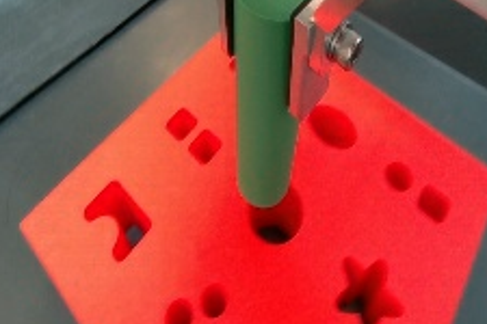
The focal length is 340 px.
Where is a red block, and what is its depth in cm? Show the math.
Position in the image: (343, 294)
Endpoints: (61, 181), (456, 312)
Size in pixels = √((456 - 61)² + (312 - 181)²) = 416 px
Real size ≈ 25.1 cm
Depth = focal length × real size / size in pixels = 340 × 25.1 / 416 = 20.5 cm
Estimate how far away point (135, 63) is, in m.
0.350
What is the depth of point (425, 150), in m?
0.240
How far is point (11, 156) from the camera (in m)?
0.296
